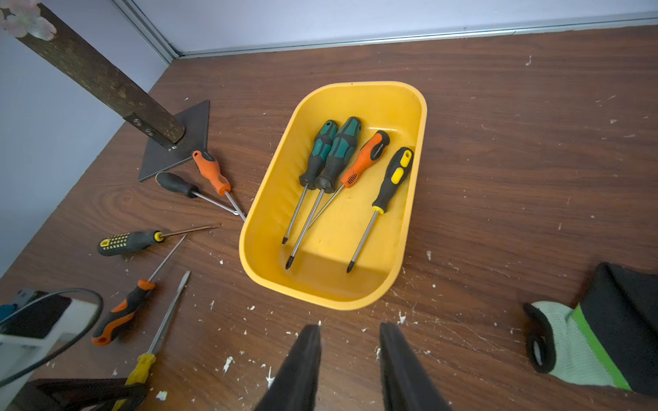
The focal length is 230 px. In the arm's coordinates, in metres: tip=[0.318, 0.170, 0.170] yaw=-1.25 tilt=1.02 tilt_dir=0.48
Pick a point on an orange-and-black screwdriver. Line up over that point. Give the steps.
Orange-and-black screwdriver: pixel (115, 323)
Spot straight below the gripper: (387, 349)
Offset right in the image ≈ -0.337 m
Offset up in the image ≈ 0.026 m
Image right, in the arm's axes = (cos(yaw), sin(yaw)) = (cos(-1.25), sin(-1.25)) = (0.315, -0.949)
Image up, in the arm's axes = (-sin(yaw), cos(yaw)) = (0.949, 0.315)
Move = offset right × image right + offset up × image up = -0.337 × (0.315, -0.949) + 0.026 × (0.949, 0.315) = (-0.081, 0.328) m
New position = tip + move = (0.318, 0.170) + (-0.081, 0.328) = (0.237, 0.498) m
Length of the move = √((-0.081)² + 0.328²) = 0.338 m
Already lined up (within 0.02 m)? 0.338 ≥ 0.02, so no
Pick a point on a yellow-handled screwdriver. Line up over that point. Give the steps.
Yellow-handled screwdriver: pixel (138, 377)
Spot straight below the gripper: (387, 349)
Offset right in the image ≈ -0.286 m
Offset up in the image ≈ -0.027 m
Image right, in the arm's axes = (cos(yaw), sin(yaw)) = (cos(-1.25), sin(-1.25)) = (0.315, -0.949)
Image up, in the arm's axes = (-sin(yaw), cos(yaw)) = (0.949, 0.315)
Move = offset right × image right + offset up × image up = -0.286 × (0.315, -0.949) + (-0.027) × (0.949, 0.315) = (-0.116, 0.263) m
New position = tip + move = (0.318, 0.170) + (-0.116, 0.263) = (0.202, 0.433) m
Length of the move = √((-0.116)² + 0.263²) = 0.287 m
Already lined up (within 0.02 m)? 0.287 ≥ 0.02, so no
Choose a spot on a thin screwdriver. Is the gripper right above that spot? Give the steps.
Thin screwdriver: pixel (398, 169)
Spot straight below the gripper: (387, 349)
Offset right in the image ≈ 0.033 m
Offset up in the image ≈ 0.173 m
Image right, in the arm's axes = (cos(yaw), sin(yaw)) = (cos(-1.25), sin(-1.25)) = (0.315, -0.949)
Image up, in the arm's axes = (-sin(yaw), cos(yaw)) = (0.949, 0.315)
Move = offset right × image right + offset up × image up = 0.033 × (0.315, -0.949) + 0.173 × (0.949, 0.315) = (0.175, 0.023) m
New position = tip + move = (0.318, 0.170) + (0.175, 0.023) = (0.493, 0.193) m
Length of the move = √(0.175² + 0.023²) = 0.177 m
Lined up (within 0.02 m)? 0.177 ≥ 0.02, so no
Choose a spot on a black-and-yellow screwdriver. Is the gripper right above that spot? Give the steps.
Black-and-yellow screwdriver: pixel (124, 243)
Spot straight below the gripper: (387, 349)
Offset right in the image ≈ -0.382 m
Offset up in the image ≈ 0.129 m
Image right, in the arm's axes = (cos(yaw), sin(yaw)) = (cos(-1.25), sin(-1.25)) = (0.315, -0.949)
Image up, in the arm's axes = (-sin(yaw), cos(yaw)) = (0.949, 0.315)
Move = offset right × image right + offset up × image up = -0.382 × (0.315, -0.949) + 0.129 × (0.949, 0.315) = (0.002, 0.403) m
New position = tip + move = (0.318, 0.170) + (0.002, 0.403) = (0.320, 0.573) m
Length of the move = √(0.002² + 0.403²) = 0.403 m
Lined up (within 0.02 m)? 0.403 ≥ 0.02, so no
